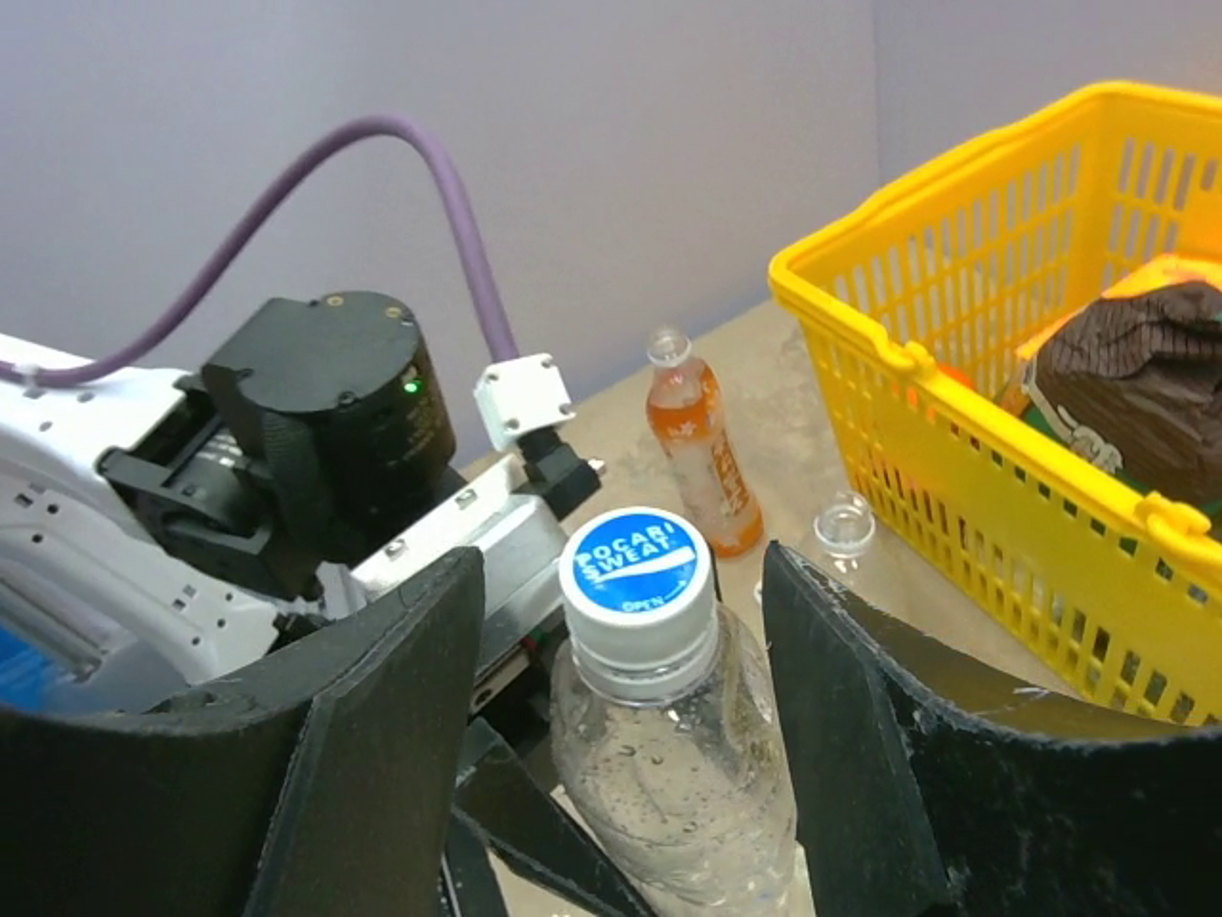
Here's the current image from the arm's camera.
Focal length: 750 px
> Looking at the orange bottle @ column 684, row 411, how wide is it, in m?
0.046 metres
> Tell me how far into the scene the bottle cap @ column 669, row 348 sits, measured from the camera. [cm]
I'd estimate 52.2 centimetres.
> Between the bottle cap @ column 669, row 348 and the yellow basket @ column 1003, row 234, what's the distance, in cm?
About 28.4 centimetres.
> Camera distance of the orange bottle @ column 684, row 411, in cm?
Estimated at 53.3 centimetres.
